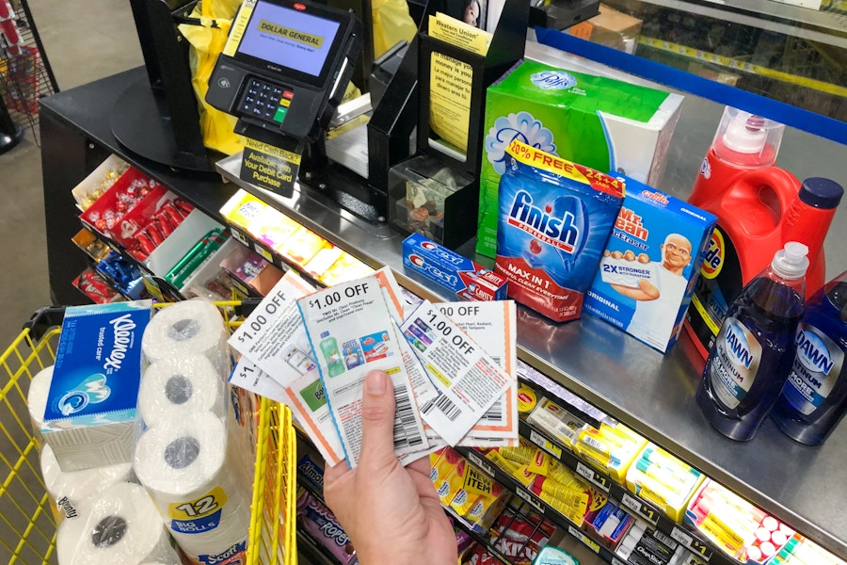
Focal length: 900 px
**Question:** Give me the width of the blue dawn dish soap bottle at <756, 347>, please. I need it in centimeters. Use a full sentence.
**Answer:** In reality, the blue dawn dish soap bottle at <756, 347> is 8.0 cm wide.

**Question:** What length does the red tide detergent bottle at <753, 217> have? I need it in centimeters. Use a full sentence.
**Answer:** The span of the red tide detergent bottle at <753, 217> along its longest direction is 27.6 cm.

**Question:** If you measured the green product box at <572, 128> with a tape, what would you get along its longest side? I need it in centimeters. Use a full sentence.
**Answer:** Measured along its longest side, the green product box at <572, 128> is about 23.9 cm.

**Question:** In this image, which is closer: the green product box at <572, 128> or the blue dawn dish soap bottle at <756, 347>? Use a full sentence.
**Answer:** In the comparison between the green product box at <572, 128> and the blue dawn dish soap bottle at <756, 347>, the closer to the camera is the blue dawn dish soap bottle.

